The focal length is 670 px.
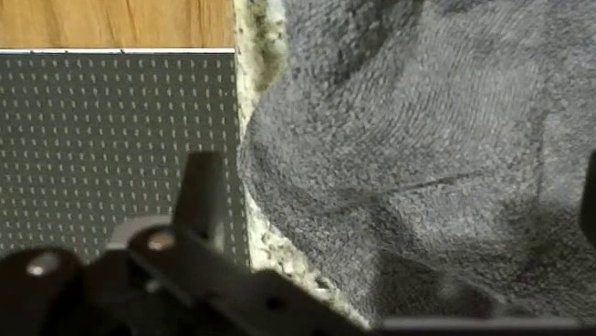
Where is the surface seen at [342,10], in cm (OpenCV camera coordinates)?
(1.5, -5.2, 21.9)

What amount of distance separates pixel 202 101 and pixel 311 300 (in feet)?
3.829

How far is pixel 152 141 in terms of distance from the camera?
129.6 centimetres

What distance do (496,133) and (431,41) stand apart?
42 mm

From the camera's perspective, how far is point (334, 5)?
21.8 cm

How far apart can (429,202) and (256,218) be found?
0.097m

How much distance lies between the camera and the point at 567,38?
240 mm

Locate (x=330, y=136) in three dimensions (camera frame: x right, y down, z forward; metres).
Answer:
(0.013, -0.013, 0.263)

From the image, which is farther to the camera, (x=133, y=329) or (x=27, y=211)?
(x=27, y=211)

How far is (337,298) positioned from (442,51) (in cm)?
14.4

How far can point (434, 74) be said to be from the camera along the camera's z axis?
0.819 ft

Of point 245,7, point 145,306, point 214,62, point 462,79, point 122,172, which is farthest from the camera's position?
point 122,172

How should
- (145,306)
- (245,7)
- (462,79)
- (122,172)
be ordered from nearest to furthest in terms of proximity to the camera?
(145,306) < (462,79) < (245,7) < (122,172)

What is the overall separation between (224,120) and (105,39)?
0.270 m

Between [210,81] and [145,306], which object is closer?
[145,306]

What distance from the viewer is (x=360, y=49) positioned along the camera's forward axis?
0.240 metres

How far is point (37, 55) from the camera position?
4.163 feet

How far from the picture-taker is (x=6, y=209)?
1429mm

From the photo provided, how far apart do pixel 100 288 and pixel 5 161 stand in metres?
1.393

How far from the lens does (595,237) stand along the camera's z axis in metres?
0.159

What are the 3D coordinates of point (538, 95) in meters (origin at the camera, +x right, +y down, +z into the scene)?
(0.088, -0.027, 0.247)

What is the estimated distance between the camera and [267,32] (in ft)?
0.946

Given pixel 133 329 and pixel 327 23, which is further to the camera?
pixel 327 23
